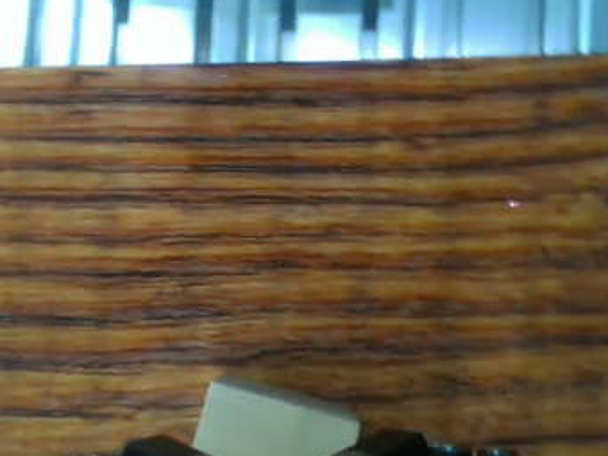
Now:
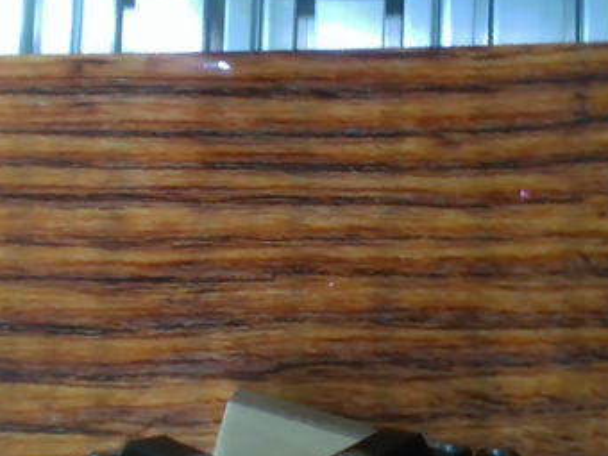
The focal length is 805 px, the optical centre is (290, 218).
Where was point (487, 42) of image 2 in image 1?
[456, 54]
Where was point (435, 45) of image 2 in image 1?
[407, 57]
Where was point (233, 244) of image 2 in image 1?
[220, 241]
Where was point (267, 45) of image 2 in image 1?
[252, 57]
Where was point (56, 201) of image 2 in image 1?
[55, 202]
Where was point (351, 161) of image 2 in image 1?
[329, 164]
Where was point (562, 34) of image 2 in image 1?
[525, 47]
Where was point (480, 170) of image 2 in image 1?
[447, 172]
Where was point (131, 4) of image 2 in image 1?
[126, 20]
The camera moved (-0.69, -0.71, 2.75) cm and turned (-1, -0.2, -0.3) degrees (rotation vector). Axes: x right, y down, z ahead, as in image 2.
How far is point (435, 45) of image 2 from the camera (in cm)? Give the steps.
In image 1: (407, 57)
Lens distortion: small
Corrected for the turn = (407, 57) rotated by (1, 0.2, 0.3) degrees = (411, 43)
Shift in x = 411 − 435 = -24 px
Pixels from centre = 411 − 290 = 121 px
Depth = (focal length × move right − pixels from centre × move ahead) ÷ shift = (805 × (-0.69) − 121 × 2.75) ÷ (-24) = (-555.45 − 332.75) ÷ (-24) = -888.2 ÷ (-24) = 37.0 cm
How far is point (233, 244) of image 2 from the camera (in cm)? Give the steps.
In image 1: (220, 241)
Lens distortion: small
Corrected for the turn = (220, 241) rotated by (1, 0.2, 0.3) degrees = (223, 227)
Shift in y = 227 − 244 = -17 px
Pixels from centre = 227 − 218 = 9 px
Depth = (focal length × move down − pixels from centre × move ahead) ÷ shift = (805 × (-0.71) − 9 × 2.75) ÷ (-17) = (-571.55 − 24.75) ÷ (-17) = -596.3 ÷ (-17) = 35.1 cm
